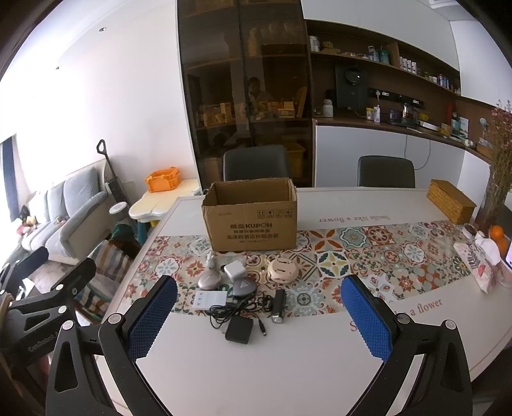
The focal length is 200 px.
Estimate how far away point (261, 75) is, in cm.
105.1
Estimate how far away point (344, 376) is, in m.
0.241
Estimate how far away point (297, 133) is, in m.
1.334
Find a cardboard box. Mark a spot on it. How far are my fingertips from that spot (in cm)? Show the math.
Where the fingertips would meet: pixel (260, 274), depth ≈ 12.9 cm
Cardboard box: pixel (246, 214), depth ≈ 46.5 cm
Ahead = object depth − fingertip depth = 46.5 − 12.9 = 33.6 cm
Right of the fingertips ≈ -3.1 cm
Down from the fingertips ≈ -5.0 cm
Distance = √(ahead² + right² + down²) = √(33.6² + (-3.1)² + (-5.0)²) = 34.1 cm
